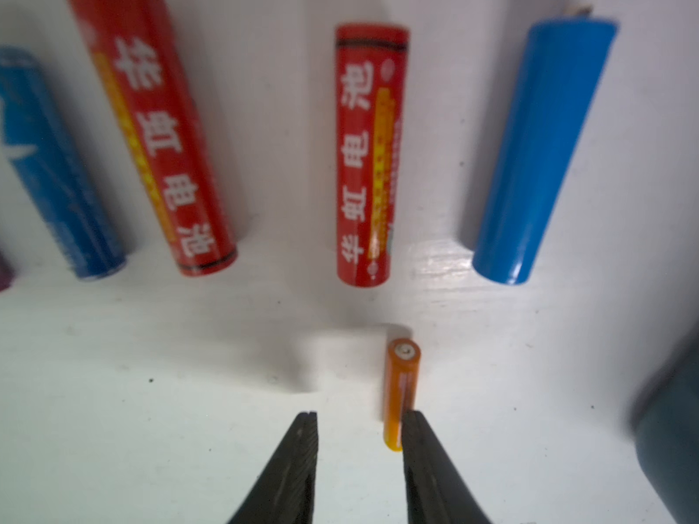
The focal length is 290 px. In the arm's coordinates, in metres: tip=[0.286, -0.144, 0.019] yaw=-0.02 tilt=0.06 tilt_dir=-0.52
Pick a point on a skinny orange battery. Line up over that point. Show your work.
Skinny orange battery: at (401, 386)
Spot straight below the gripper: (362, 393)
Error right in the image ≈ 0.012 m
Error up in the image ≈ 0.013 m
Image right, in the arm's axes = (cos(yaw), sin(yaw)) = (cos(-0.02), sin(-0.02)) = (1.000, -0.020)
Image up, in the arm's axes = (-sin(yaw), cos(yaw)) = (0.020, 1.000)
Move = error right × image right + error up × image up = 0.012 × (1.000, -0.020) + 0.013 × (0.020, 1.000) = (0.012, 0.013) m
Goal = tip + move = (0.286, -0.144) + (0.012, 0.013) = (0.298, -0.131) m
Distance to move = √(0.012² + 0.013²) = 0.018 m
Lined up already (within 0.02 m)? 0.018 < 0.02, so yes
